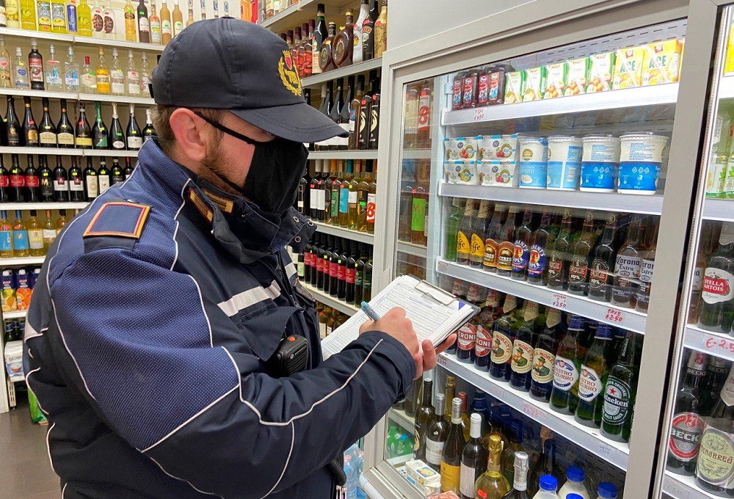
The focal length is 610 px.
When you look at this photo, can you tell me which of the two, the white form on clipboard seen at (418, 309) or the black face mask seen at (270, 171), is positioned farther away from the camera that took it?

the white form on clipboard

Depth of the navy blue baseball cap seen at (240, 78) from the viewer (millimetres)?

roughly 650 mm

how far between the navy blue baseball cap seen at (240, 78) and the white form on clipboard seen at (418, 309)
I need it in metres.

roughly 0.405 m

